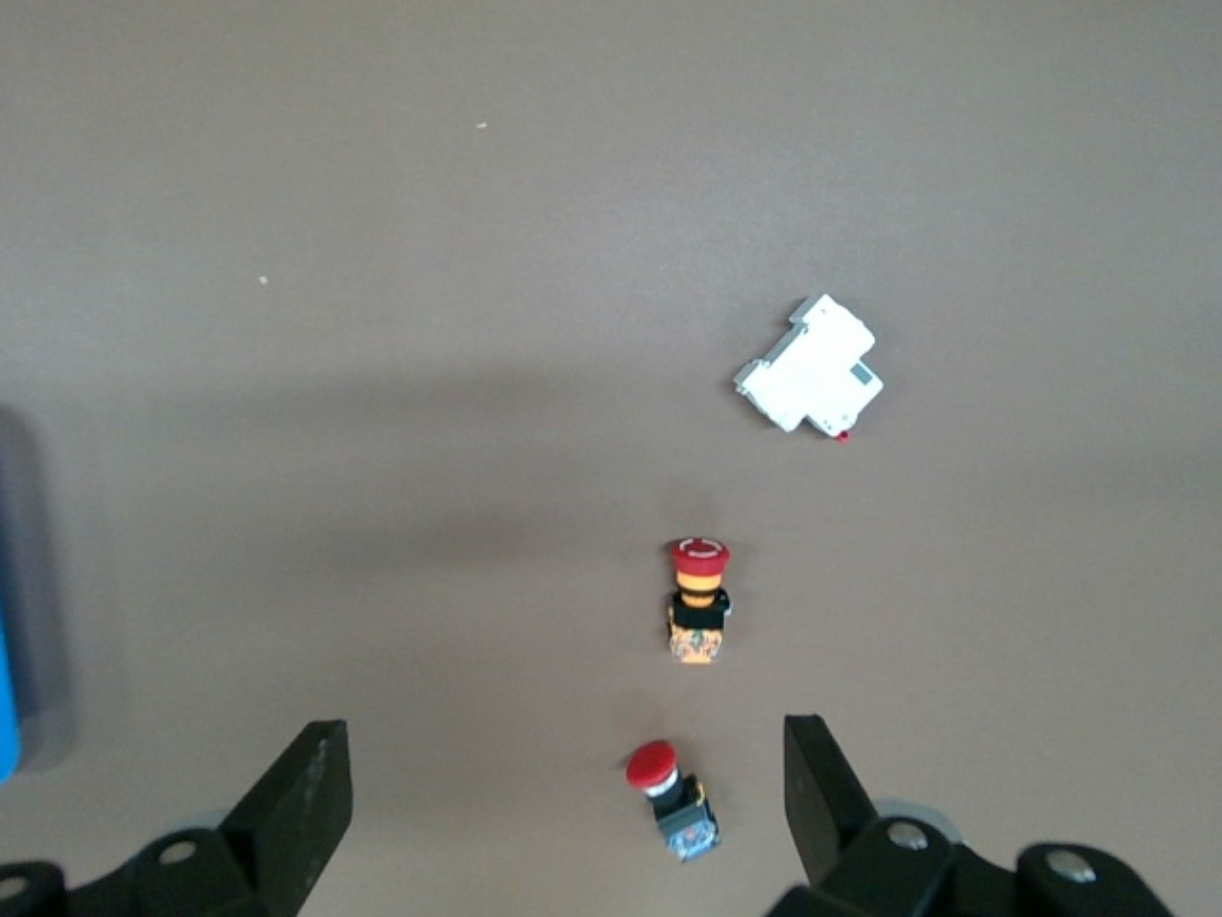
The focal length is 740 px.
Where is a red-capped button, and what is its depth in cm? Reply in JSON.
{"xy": [655, 759], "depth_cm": 51.2}
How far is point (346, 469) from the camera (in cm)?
48.6
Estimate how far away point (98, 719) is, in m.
0.518
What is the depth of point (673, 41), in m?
0.439
